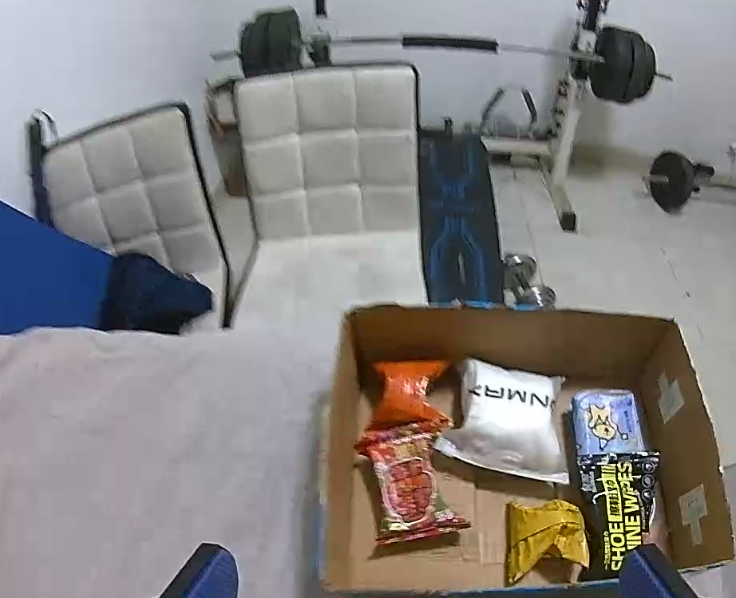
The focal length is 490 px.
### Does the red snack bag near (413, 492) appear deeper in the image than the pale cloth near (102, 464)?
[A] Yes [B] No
B

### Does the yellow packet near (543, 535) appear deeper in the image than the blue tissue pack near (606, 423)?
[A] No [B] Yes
A

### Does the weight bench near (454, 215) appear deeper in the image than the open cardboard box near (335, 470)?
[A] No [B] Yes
B

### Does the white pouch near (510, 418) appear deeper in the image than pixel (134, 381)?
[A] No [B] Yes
A

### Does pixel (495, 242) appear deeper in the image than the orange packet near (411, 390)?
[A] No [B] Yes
B

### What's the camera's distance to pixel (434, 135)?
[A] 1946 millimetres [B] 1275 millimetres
A

